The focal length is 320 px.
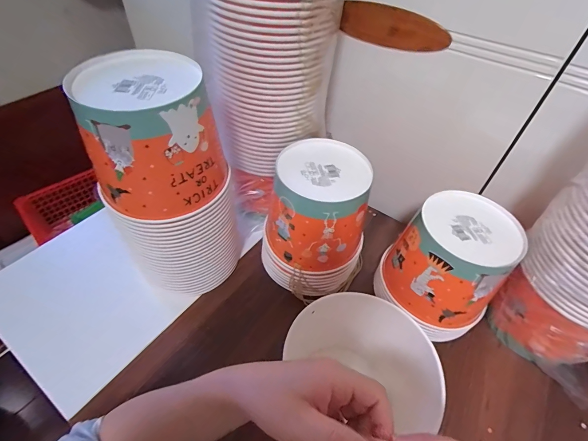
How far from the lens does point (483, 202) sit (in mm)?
460

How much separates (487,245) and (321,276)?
22.6cm

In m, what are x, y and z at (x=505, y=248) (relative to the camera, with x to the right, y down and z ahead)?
(0.263, 0.035, 0.401)

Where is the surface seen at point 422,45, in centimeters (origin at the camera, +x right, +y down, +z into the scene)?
(17.9, -24.5, 44.9)

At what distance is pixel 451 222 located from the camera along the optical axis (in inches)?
16.71

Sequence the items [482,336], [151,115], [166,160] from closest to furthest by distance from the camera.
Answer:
[151,115]
[166,160]
[482,336]

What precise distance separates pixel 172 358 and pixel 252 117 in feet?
1.161

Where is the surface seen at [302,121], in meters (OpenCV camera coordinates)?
(0.013, -0.143, 0.467)

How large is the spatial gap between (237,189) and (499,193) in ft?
1.379

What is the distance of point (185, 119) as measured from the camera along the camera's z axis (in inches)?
12.47

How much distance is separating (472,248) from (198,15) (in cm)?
45.1

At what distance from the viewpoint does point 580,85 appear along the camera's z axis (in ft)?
1.259

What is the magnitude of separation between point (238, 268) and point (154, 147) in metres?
0.282

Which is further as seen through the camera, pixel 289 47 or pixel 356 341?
pixel 356 341

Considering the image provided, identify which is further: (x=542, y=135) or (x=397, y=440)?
(x=542, y=135)

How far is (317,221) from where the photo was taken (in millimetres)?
406

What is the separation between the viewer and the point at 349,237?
1.462 ft

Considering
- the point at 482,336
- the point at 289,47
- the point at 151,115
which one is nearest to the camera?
the point at 151,115

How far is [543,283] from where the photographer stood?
38.8 cm

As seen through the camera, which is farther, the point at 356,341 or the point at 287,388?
the point at 356,341

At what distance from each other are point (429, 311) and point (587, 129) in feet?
0.990

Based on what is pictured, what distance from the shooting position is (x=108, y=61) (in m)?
0.337

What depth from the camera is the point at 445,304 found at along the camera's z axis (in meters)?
0.424
